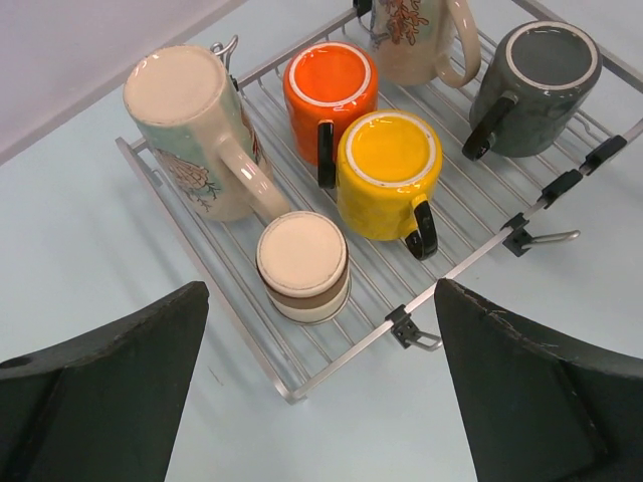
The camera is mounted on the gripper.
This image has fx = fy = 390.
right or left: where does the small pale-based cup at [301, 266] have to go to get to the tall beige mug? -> left
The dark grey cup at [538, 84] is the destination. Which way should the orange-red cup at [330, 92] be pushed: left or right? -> right
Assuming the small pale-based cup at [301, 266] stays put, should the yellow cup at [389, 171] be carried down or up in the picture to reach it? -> down
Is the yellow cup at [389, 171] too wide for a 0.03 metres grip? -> Yes.
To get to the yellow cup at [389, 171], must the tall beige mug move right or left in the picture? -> right
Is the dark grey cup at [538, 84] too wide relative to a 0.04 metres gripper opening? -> Yes.
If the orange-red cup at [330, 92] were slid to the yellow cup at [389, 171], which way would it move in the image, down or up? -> down
